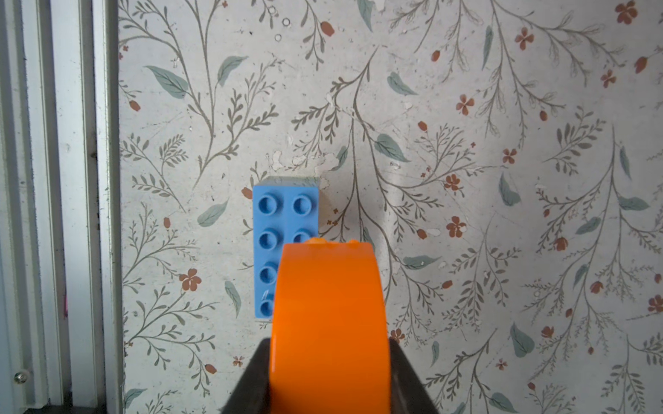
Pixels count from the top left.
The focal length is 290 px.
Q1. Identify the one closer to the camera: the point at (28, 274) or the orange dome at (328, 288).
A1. orange dome at (328, 288)

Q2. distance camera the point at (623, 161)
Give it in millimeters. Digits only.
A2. 239

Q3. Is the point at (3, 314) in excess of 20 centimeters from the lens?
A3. Yes

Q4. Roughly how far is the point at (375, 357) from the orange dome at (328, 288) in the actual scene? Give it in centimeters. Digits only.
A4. 2.1

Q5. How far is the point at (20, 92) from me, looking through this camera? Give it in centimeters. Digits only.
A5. 20.8

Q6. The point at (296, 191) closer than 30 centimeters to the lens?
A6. Yes

